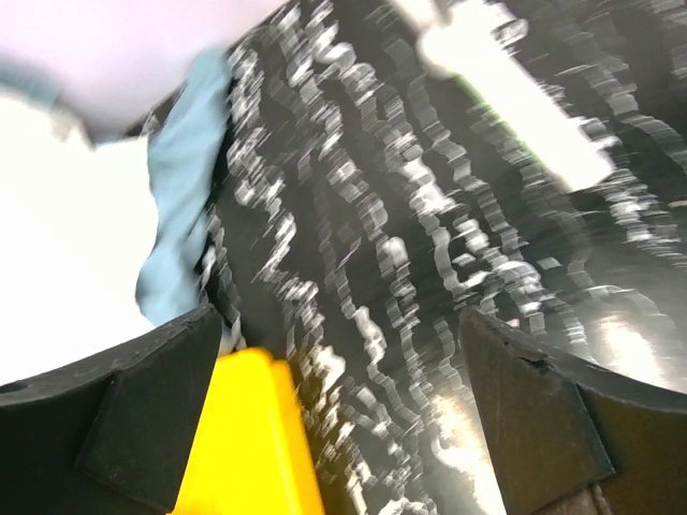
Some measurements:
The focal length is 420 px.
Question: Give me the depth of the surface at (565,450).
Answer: 79 mm

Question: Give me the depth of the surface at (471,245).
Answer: 372 mm

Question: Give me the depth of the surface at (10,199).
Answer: 398 mm

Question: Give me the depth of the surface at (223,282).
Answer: 475 mm

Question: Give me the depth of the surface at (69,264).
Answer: 434 mm

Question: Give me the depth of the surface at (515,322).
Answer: 348 mm

